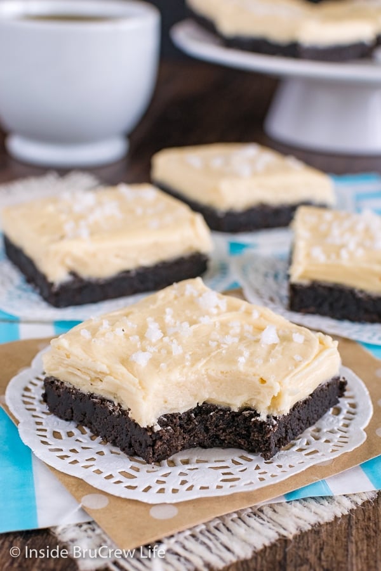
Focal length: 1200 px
The actual length of the chocolate brownie base @ (190, 422) is close to 0.078m.
Lengthwise, the white paper doily @ (186, 463) comes in at around 0.095m.
The span of the frosted brownie bar @ (193, 374) along its longest direction is 0.086m.
